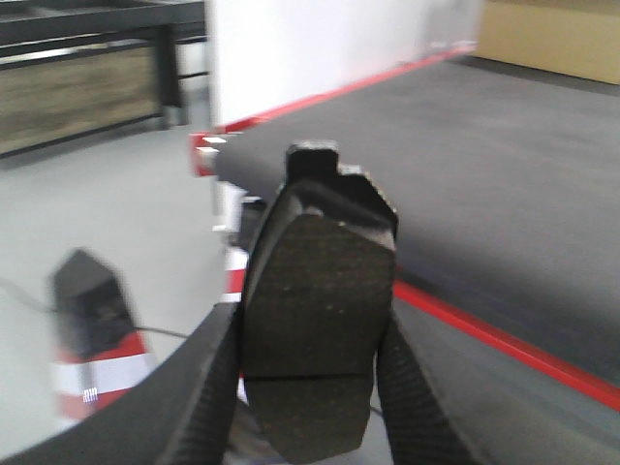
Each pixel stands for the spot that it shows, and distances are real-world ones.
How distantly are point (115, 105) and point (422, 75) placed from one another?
7.226 feet

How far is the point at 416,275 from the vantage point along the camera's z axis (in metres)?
0.696

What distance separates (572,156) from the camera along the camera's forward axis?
0.872 m

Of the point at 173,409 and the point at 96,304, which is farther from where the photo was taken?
the point at 96,304

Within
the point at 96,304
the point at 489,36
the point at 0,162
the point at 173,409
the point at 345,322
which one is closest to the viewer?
the point at 173,409

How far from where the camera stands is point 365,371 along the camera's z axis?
12.0 cm

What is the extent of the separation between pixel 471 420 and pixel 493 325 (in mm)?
635

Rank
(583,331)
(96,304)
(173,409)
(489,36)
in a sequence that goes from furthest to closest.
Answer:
(489,36), (96,304), (583,331), (173,409)

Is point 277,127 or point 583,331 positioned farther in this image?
point 277,127

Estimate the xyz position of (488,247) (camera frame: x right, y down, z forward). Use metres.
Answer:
(0.239, 0.041, 0.640)

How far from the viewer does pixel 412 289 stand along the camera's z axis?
0.707 meters

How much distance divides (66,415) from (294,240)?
101.1 centimetres

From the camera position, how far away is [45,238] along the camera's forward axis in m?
2.068

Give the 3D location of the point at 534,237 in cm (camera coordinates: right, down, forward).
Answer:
(30.5, 2.8, 65.1)

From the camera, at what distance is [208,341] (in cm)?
9.4

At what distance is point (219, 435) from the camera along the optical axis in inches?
3.63

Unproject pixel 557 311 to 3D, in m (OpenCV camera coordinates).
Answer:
(0.296, 0.113, 0.574)

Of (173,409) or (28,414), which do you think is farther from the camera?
(28,414)

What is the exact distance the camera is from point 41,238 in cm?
206.6

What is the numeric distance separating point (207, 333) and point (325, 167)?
0.044m

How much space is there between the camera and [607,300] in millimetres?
549

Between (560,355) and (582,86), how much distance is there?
0.912m
